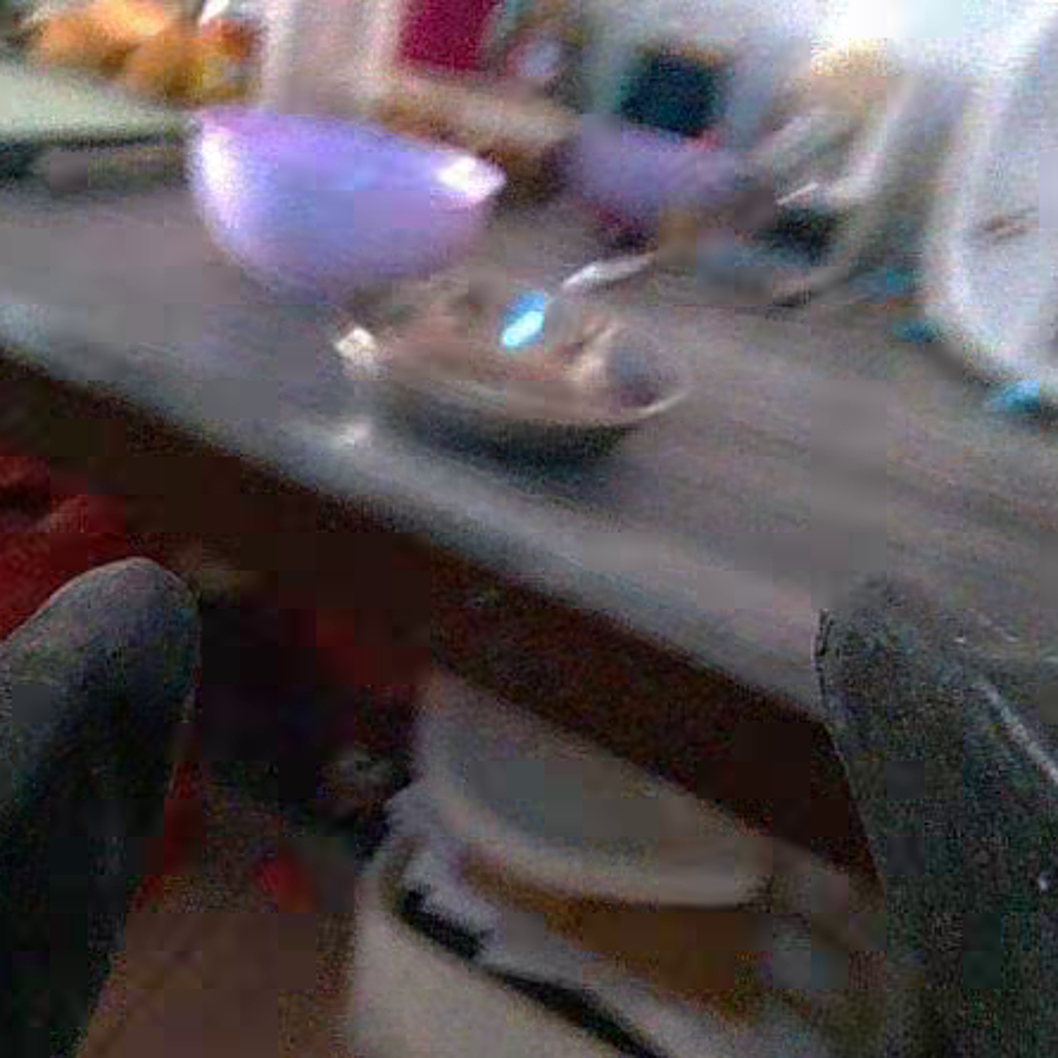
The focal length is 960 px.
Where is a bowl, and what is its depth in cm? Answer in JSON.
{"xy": [331, 208], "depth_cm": 36.9}
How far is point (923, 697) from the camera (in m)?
0.078
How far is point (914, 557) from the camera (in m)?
0.323
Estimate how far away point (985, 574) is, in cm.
32.6
